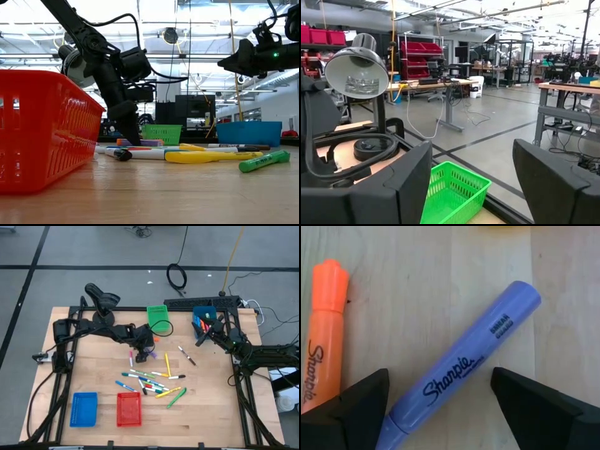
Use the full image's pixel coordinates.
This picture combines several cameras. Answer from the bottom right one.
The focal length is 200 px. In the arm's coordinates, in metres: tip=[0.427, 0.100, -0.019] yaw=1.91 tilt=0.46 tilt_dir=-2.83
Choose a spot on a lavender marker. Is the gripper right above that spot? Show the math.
Lavender marker: pixel (470, 360)
Spot straight below the gripper: (440, 375)
Error right in the image ≈ 0.011 m
Error up in the image ≈ 0.008 m
Image right, in the arm's axes = (cos(yaw), sin(yaw)) = (cos(1.91), sin(1.91)) = (-0.333, 0.943)
Image up, in the arm's axes = (-sin(yaw), cos(yaw)) = (-0.943, -0.333)
Move = error right · image right + error up · image up = 0.011 · (-0.333, 0.943) + 0.008 · (-0.943, -0.333) = (-0.011, 0.008) m
Target = tip + move = (0.427, 0.100) + (-0.011, 0.008) = (0.416, 0.108) m
Length of the move = √((-0.011)² + 0.008²) = 0.014 m
Lined up (within 0.02 m)? 0.014 < 0.02, so yes
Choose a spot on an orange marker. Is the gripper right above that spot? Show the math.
Orange marker: pixel (323, 332)
Spot straight below the gripper: (440, 375)
Error right in the image ≈ -0.056 m
Error up in the image ≈ 0.021 m
Image right, in the arm's axes = (cos(yaw), sin(yaw)) = (cos(1.91), sin(1.91)) = (-0.333, 0.943)
Image up, in the arm's axes = (-sin(yaw), cos(yaw)) = (-0.943, -0.333)
Move = error right · image right + error up · image up = -0.056 · (-0.333, 0.943) + 0.021 · (-0.943, -0.333) = (-0.001, -0.060) m
Target = tip + move = (0.427, 0.100) + (-0.001, -0.060) = (0.426, 0.040) m
Length of the move = √((-0.001)² + (-0.060)²) = 0.060 m
Lined up (within 0.02 m)? 0.060 ≥ 0.02, so no
